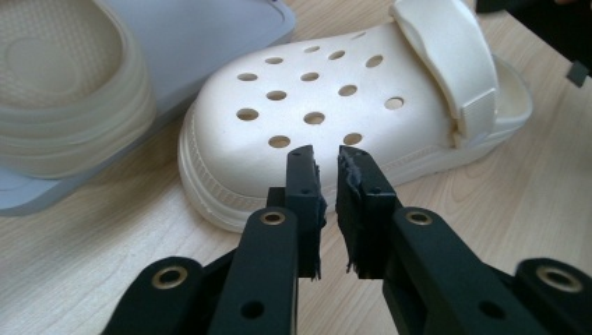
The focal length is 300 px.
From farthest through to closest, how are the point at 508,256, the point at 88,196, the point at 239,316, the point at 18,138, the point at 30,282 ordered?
the point at 508,256 > the point at 88,196 > the point at 30,282 > the point at 18,138 > the point at 239,316

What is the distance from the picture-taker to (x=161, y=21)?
0.22 metres

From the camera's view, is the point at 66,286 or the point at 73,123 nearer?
the point at 73,123

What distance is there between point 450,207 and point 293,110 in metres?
0.16

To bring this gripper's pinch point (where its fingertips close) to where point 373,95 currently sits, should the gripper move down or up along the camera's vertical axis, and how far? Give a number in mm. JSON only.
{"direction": "up", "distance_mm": 39}

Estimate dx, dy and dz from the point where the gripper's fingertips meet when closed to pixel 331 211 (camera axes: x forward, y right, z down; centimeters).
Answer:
(8.9, 1.3, 2.7)

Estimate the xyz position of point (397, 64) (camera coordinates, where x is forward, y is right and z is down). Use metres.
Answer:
(0.159, 0.053, -0.054)

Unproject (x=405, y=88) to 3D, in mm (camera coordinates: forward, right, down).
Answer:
(156, 57, -41)

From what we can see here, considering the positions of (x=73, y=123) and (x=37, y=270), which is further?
(x=37, y=270)

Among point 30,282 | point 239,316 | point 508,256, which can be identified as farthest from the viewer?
point 508,256

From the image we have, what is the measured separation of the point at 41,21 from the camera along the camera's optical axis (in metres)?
0.15

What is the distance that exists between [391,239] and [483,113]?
13.3 cm

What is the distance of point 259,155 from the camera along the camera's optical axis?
0.13m

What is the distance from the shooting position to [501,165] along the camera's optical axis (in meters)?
0.26

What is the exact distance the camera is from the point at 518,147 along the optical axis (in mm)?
281

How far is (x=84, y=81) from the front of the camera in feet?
0.49

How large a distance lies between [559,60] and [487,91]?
1.061 feet

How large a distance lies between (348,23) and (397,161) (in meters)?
0.18

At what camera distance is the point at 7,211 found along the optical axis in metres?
0.15

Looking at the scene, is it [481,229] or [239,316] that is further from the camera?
[481,229]

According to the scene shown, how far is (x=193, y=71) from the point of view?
20.8 centimetres

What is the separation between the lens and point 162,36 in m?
0.21

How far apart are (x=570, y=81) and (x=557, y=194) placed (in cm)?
18.1

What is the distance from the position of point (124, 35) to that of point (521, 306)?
0.17m

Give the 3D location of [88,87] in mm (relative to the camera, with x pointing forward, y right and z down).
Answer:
(147, -102, -39)

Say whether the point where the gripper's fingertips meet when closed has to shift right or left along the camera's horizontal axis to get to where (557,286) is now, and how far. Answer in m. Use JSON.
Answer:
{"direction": "right", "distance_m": 0.038}

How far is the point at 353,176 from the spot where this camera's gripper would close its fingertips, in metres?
0.02
